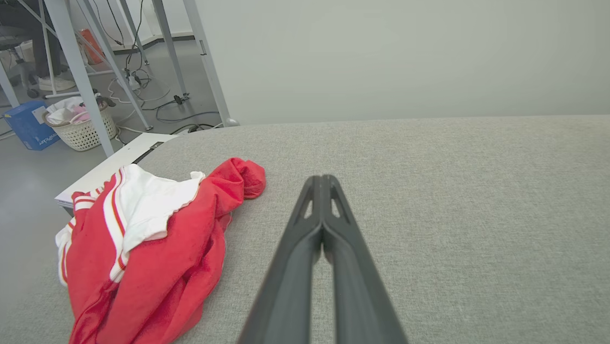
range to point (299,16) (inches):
21.7
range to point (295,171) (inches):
13.7
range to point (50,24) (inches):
67.3
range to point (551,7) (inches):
18.2
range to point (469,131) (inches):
15.3
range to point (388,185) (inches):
12.1
